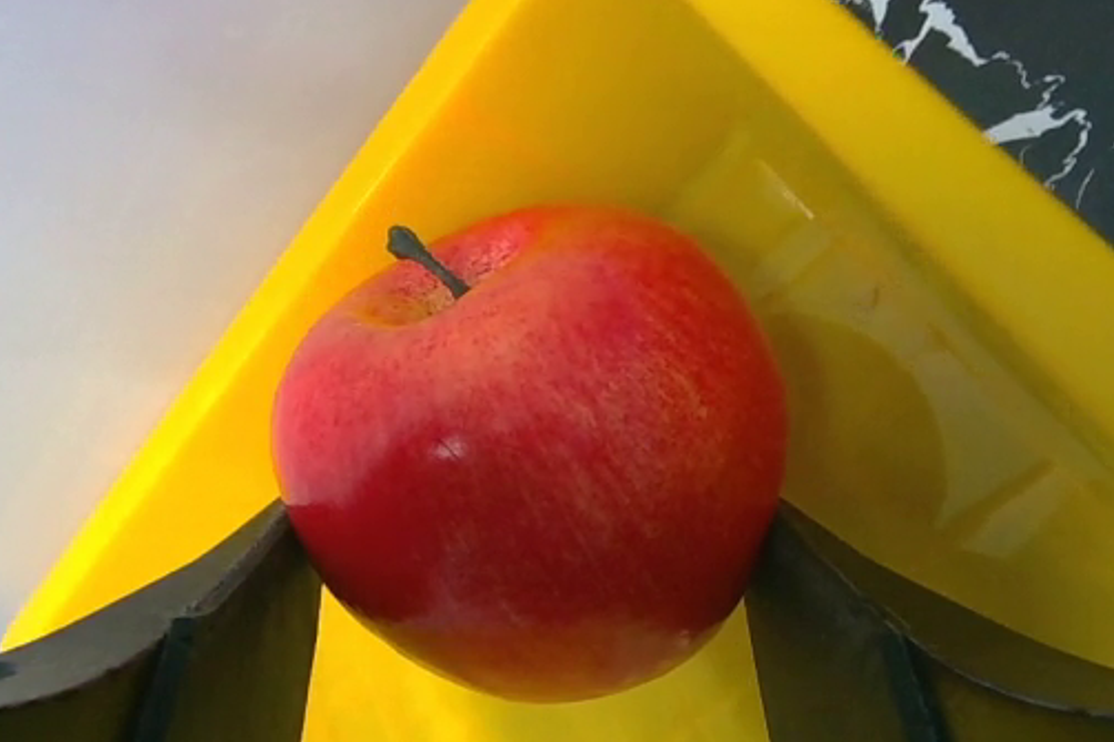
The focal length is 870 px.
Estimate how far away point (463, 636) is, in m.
0.11
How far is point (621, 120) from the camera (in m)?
0.16
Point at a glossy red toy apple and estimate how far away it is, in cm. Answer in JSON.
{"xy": [525, 448], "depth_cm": 10.5}
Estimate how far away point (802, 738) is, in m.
0.08
